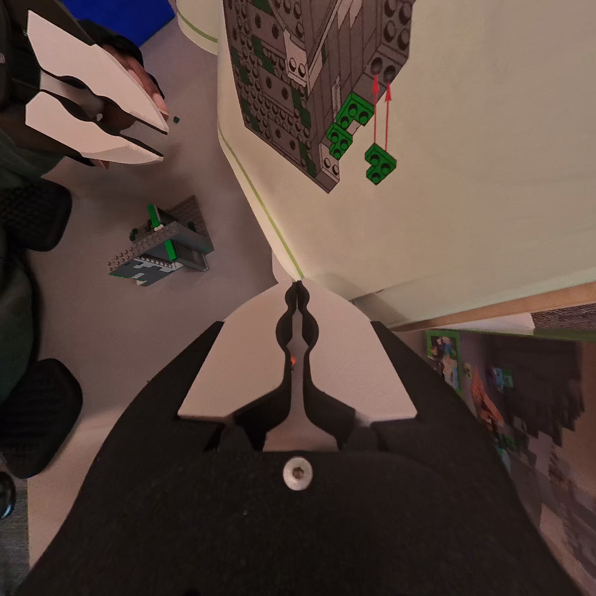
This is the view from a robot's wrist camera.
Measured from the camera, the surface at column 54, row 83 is 7 inches away.
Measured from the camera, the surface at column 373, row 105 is 3 inches away.
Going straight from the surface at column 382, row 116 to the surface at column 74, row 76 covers 8 inches.
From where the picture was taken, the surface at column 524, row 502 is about 6 inches away.
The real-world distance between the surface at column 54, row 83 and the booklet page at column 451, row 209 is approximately 11 inches.
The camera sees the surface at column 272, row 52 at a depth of 4 inches.
